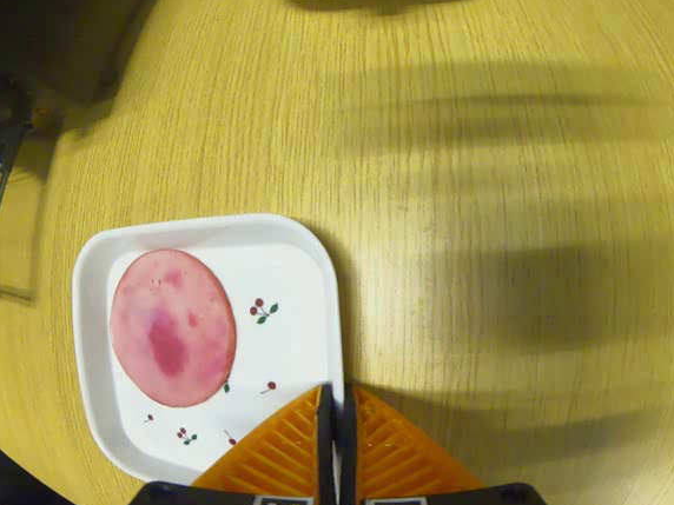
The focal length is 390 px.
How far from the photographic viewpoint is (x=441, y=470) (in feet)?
0.281

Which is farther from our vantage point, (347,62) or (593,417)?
(347,62)

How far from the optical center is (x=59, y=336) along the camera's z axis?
214 mm

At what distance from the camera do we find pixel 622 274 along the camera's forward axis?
0.122 metres

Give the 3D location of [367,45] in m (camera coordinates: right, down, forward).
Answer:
(0.015, -0.121, 0.171)

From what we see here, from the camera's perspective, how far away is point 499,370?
0.437 ft

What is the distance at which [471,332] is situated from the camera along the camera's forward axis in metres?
0.139

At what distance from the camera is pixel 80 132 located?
23.5 centimetres

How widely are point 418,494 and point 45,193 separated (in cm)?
32.2

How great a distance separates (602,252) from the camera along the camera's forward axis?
0.414 feet

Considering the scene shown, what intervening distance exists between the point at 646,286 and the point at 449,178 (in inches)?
3.88

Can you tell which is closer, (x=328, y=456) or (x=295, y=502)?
(x=295, y=502)

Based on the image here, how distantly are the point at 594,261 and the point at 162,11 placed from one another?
14.01 inches

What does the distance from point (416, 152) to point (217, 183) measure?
0.098 m

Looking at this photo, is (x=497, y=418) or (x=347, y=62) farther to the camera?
(x=347, y=62)

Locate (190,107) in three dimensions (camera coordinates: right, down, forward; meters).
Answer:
(-0.086, -0.097, 0.200)

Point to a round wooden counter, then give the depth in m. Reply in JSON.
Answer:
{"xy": [527, 195], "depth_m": 0.139}

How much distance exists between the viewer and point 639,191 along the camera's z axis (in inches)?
4.85
